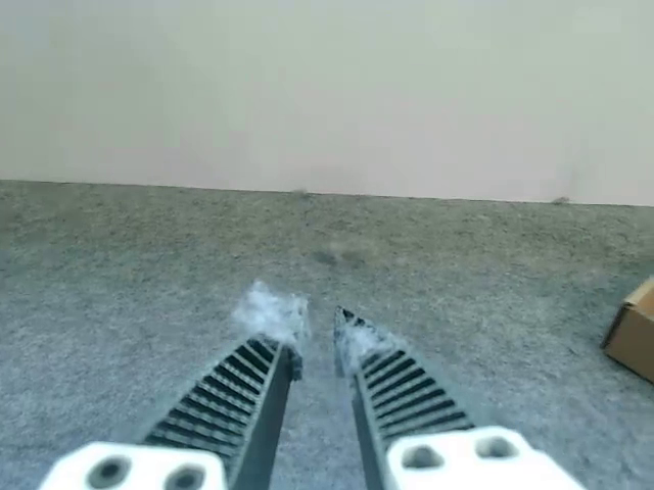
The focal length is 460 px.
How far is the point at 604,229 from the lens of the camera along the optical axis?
0.422 meters

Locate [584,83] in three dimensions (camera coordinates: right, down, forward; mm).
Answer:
(224, -140, 405)

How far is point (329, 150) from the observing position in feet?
1.458

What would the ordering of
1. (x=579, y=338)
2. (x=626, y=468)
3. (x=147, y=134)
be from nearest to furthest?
(x=626, y=468) → (x=579, y=338) → (x=147, y=134)

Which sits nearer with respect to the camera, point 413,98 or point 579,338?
point 579,338

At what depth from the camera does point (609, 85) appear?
405mm

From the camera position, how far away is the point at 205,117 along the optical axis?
0.425 meters

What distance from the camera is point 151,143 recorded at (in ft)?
1.444

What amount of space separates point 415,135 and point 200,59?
0.202 metres

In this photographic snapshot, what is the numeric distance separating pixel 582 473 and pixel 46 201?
0.446 meters

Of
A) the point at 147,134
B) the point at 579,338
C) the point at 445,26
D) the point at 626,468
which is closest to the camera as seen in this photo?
the point at 626,468

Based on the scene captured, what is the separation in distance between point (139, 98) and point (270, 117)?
117 millimetres

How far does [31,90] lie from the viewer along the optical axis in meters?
0.411

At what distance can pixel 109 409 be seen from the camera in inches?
9.56

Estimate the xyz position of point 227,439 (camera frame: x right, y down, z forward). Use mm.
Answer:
(-19, 37, 87)

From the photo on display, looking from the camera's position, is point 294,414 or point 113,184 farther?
point 113,184

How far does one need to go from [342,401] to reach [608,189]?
372mm

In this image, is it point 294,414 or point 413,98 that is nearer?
point 294,414

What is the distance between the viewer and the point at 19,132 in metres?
0.435

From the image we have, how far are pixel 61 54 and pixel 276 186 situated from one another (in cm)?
21.6

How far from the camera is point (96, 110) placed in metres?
0.421

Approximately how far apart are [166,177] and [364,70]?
0.218m

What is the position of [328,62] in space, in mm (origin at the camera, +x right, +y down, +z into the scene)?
(1, -155, 396)
